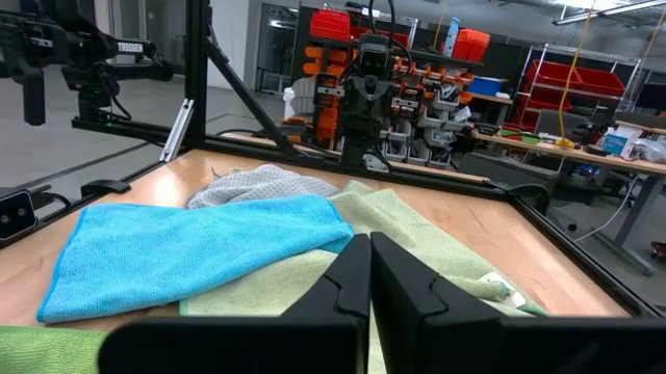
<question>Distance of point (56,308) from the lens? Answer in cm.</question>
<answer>About 27.1 centimetres.</answer>
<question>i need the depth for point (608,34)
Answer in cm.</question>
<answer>About 437.9 centimetres.</answer>
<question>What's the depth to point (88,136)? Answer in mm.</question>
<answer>About 3126 millimetres.</answer>
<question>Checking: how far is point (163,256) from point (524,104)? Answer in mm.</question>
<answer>About 4772 millimetres.</answer>
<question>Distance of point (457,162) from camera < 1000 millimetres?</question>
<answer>No.</answer>
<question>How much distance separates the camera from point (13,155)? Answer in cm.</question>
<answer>About 247.4 centimetres.</answer>
